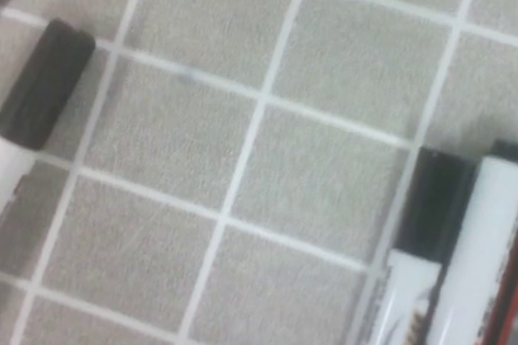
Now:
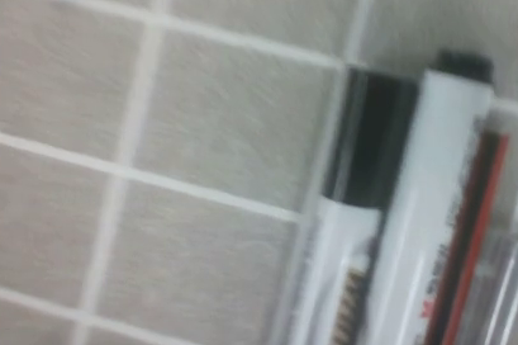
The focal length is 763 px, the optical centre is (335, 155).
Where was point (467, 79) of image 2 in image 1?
[517, 164]
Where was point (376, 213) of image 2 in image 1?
[438, 266]
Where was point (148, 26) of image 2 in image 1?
[255, 102]
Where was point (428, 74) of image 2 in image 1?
[486, 158]
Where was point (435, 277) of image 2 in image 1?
[483, 323]
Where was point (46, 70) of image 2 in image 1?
[167, 132]
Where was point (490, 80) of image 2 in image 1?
out of view
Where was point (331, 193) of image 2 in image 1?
[402, 246]
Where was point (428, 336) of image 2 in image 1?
out of view
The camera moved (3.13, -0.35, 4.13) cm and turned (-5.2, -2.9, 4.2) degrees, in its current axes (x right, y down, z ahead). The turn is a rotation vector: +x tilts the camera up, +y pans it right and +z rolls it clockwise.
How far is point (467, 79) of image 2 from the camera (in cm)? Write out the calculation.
In image 1: (517, 164)
Lens distortion: small
With the camera's turn undone = (517, 164) rotated by (5.2, 2.9, -4.2) degrees = (557, 79)
Parallax in x = 557 - 467 = 90 px
Pixels from centre = 557 - 335 = 222 px
Depth = (focal length * move right - pixels from centre * move ahead) / parallax = (763 * 3.13 - 222 * 4.13) / 90 = (2388.19 - 916.86) / 90 = 1471.33 / 90 = 16.3 cm
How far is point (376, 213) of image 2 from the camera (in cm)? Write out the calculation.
In image 1: (438, 266)
Lens distortion: small
With the camera's turn undone = (438, 266) rotated by (5.2, 2.9, -4.2) degrees = (482, 187)
Parallax in x = 482 - 376 = 106 px
Pixels from centre = 482 - 335 = 147 px
Depth = (focal length * move right - pixels from centre * move ahead) / parallax = (763 * 3.13 - 147 * 4.13) / 106 = (2388.19 - 607.11) / 106 = 1781.08 / 106 = 16.8 cm
